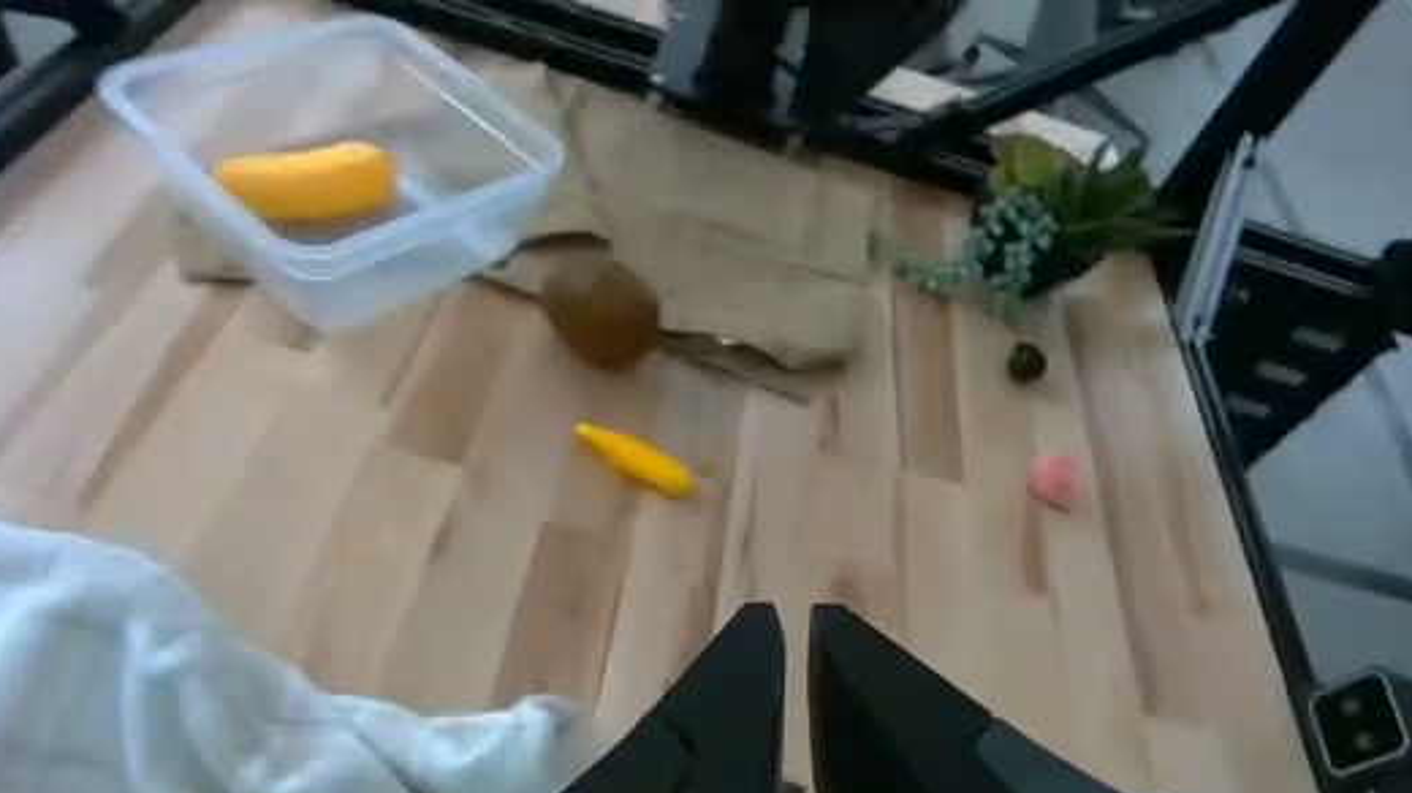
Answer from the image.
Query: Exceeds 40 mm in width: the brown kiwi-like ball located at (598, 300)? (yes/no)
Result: yes
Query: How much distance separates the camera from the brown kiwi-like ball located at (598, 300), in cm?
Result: Approximately 45.9 cm.
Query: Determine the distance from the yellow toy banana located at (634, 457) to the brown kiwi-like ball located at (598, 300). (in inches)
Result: Close to 3.5 in.
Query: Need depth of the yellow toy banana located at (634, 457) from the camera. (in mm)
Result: Around 437 mm.
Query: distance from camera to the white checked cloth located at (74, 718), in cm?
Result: 26.6 cm or so.
